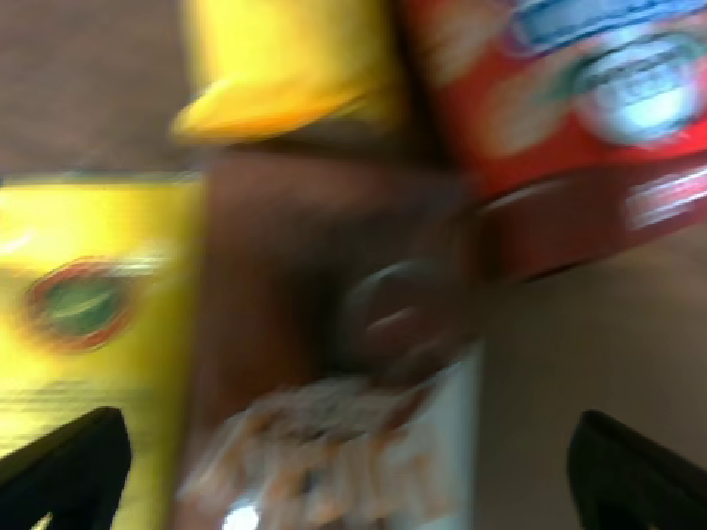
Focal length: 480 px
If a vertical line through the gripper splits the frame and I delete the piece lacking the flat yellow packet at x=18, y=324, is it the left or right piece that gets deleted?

right

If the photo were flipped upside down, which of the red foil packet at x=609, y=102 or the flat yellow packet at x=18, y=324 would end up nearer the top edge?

the flat yellow packet

